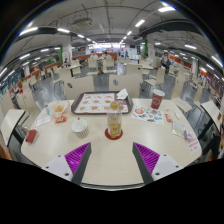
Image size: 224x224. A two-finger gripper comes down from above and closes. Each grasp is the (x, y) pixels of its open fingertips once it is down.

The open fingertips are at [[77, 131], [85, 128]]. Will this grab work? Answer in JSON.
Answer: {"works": false, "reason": "too_narrow"}

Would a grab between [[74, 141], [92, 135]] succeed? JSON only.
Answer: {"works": false, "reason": "misses"}

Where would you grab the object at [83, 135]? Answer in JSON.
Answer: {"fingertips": [[73, 133], [89, 126]]}

